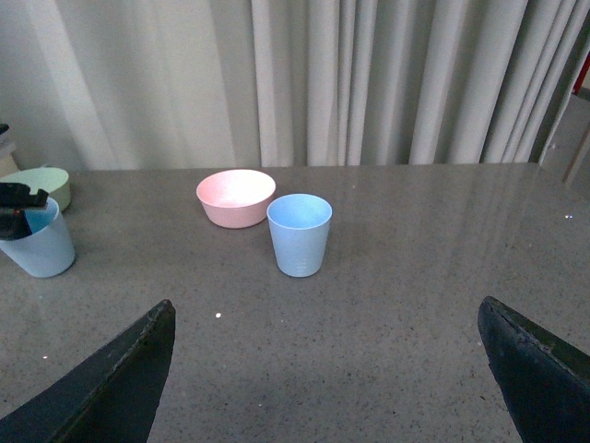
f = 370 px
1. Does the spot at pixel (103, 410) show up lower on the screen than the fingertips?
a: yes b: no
a: yes
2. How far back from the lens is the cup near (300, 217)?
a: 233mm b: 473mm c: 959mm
b: 473mm
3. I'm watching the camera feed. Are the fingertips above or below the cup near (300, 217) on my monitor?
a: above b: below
b: below
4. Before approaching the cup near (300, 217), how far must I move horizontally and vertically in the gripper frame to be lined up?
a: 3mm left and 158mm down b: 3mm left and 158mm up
a: 3mm left and 158mm down
